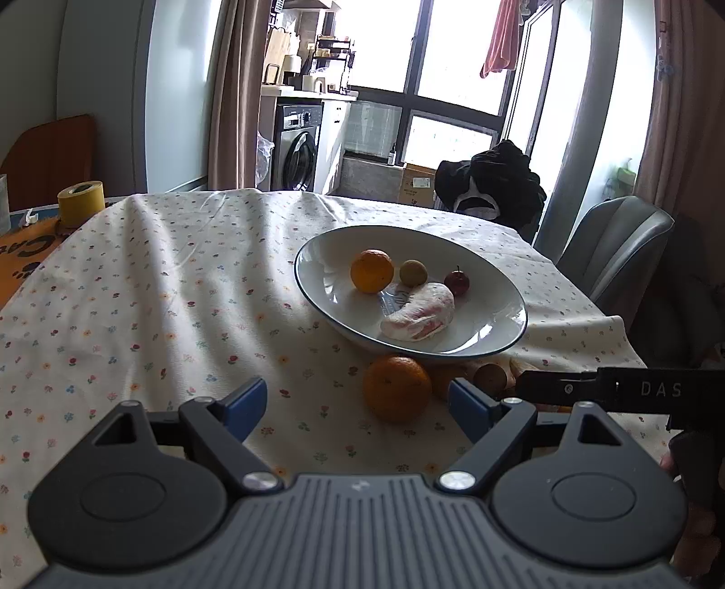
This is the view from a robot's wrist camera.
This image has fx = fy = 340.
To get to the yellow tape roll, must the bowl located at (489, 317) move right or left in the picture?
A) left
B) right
A
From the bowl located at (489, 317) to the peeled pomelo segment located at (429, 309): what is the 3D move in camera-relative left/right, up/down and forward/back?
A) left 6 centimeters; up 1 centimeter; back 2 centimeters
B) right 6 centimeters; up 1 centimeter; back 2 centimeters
A
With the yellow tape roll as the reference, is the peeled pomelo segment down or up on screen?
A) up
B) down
B
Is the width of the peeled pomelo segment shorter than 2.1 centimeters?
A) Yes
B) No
B
